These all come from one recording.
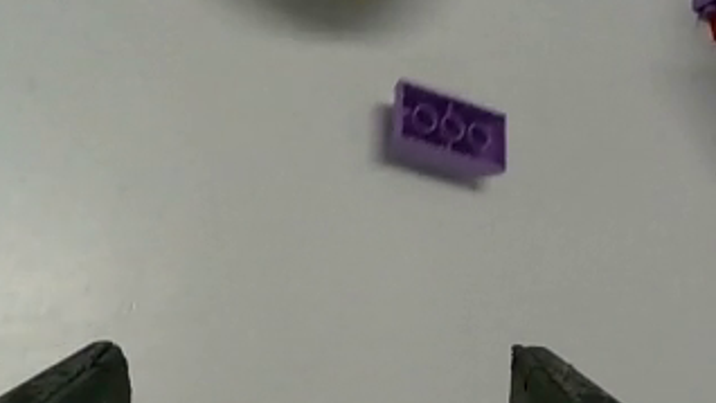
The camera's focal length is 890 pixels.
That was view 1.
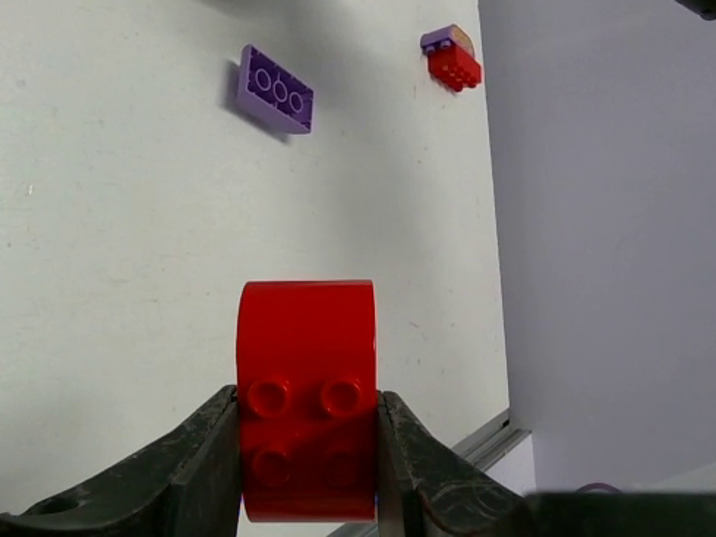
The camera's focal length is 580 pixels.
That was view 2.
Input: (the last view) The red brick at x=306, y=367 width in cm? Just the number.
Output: 3.2
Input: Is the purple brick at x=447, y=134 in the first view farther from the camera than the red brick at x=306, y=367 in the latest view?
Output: Yes.
